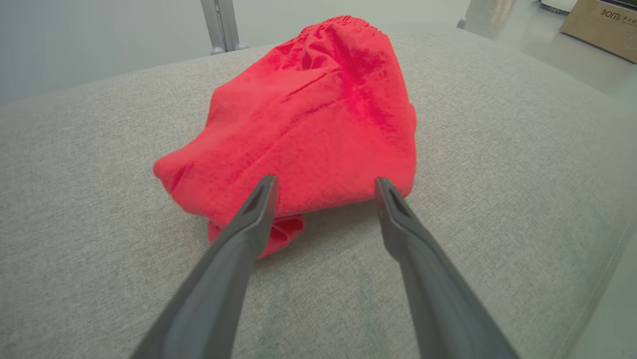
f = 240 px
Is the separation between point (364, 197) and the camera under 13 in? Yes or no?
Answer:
yes
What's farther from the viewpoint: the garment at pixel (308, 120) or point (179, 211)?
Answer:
point (179, 211)
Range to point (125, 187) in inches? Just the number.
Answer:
6.8
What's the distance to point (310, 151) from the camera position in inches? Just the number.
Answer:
5.4
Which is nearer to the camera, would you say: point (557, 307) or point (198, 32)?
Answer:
point (557, 307)
